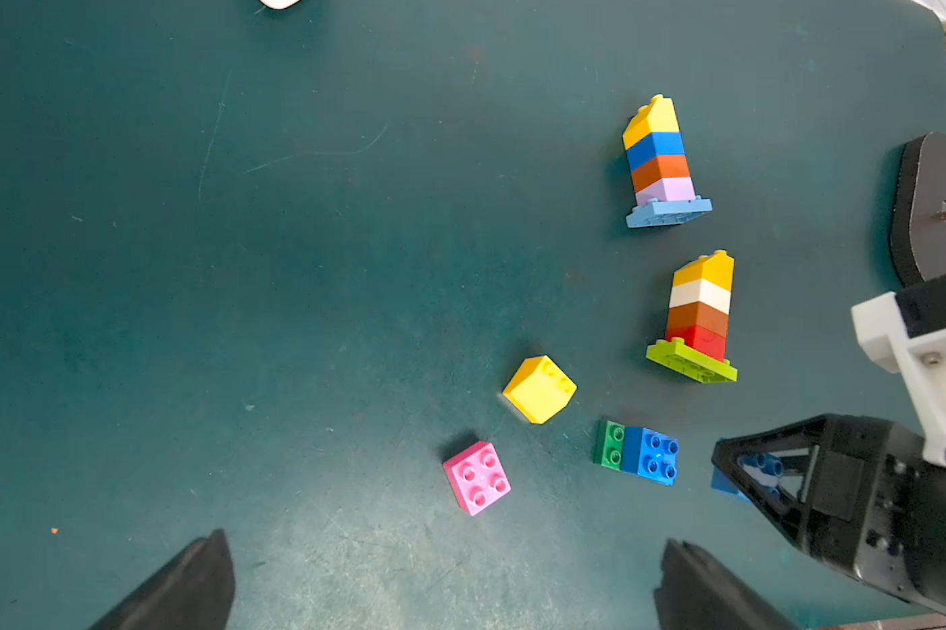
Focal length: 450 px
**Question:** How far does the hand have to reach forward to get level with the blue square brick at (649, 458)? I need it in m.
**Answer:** Roughly 0.182 metres ahead of the tips.

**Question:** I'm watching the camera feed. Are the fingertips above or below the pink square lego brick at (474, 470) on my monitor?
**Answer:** The fingertips appear below the pink square lego brick at (474, 470) in the picture.

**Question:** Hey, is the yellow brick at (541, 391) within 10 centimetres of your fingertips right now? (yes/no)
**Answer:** No.

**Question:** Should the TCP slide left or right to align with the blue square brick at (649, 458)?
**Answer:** The blue square brick at (649, 458)? right.

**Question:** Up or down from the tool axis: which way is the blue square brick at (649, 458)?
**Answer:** In gripper coordinates, pointing straight at the blue square brick at (649, 458) requires the gripper to move down.

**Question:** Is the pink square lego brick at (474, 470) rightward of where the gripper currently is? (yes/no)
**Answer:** Yes.

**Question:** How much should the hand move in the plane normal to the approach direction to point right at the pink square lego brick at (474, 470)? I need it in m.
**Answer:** You'd move 0.017 metres to the right and 0.120 metres down.

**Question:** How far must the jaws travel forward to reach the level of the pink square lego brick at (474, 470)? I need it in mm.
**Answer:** Approx. 149 millimetres.

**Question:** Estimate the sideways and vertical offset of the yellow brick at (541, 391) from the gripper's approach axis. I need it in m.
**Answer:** To center the yellow brick at (541, 391) on the tool axis, the gripper moves 0.063 metres to the right and 0.091 metres down.

